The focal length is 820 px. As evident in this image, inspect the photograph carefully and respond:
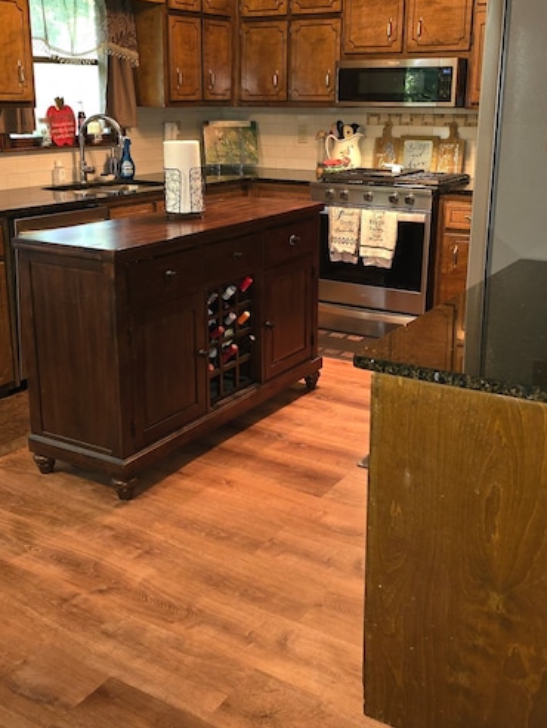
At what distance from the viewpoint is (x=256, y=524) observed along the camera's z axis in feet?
9.10

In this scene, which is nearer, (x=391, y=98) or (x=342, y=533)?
(x=342, y=533)

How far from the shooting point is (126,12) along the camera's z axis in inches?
192

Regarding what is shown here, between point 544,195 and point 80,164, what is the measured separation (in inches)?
122

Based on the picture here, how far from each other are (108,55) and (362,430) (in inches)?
112

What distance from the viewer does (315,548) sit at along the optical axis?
2.64 meters

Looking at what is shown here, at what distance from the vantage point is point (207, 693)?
6.57 ft

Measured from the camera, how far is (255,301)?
11.5 feet

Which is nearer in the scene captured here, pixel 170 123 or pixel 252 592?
pixel 252 592

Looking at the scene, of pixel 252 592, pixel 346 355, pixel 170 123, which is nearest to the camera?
pixel 252 592

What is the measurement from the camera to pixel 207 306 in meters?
3.20

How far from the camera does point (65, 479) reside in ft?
10.1

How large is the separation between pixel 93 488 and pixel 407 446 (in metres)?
1.77

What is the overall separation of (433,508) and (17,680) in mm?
1154

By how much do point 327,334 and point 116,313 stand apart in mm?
2470

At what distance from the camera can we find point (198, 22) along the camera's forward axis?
16.9ft

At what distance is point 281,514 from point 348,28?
3.37 meters

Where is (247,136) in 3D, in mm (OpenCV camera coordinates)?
(-185, -1626, 5773)

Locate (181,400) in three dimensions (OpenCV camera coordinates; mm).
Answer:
(-352, 137, 3132)

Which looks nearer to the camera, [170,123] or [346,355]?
[346,355]

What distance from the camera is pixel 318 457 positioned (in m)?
3.31

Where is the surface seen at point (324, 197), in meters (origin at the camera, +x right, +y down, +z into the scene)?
(0.31, -1.01, 4.90)

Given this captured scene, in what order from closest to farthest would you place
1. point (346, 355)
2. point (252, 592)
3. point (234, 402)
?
point (252, 592), point (234, 402), point (346, 355)
